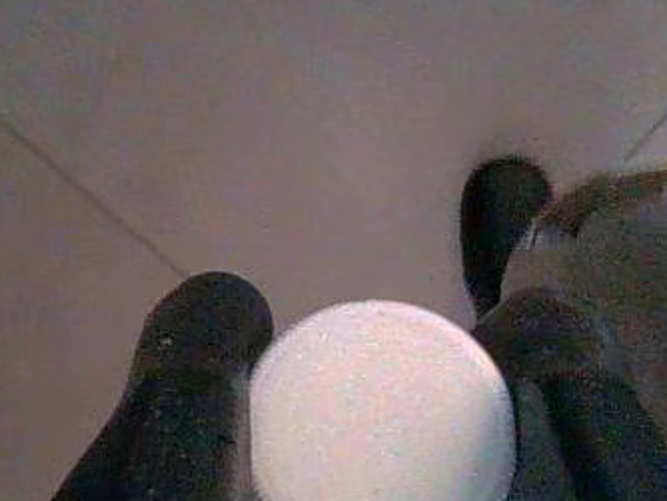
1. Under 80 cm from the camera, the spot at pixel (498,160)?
yes
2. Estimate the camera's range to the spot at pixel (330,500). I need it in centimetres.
about 7.8 cm
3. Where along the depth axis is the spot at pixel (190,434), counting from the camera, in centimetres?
about 7.1 cm
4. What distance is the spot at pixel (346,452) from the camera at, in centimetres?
about 8.0 cm
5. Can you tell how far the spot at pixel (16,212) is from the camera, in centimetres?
about 66.2 cm
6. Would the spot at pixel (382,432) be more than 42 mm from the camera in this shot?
yes
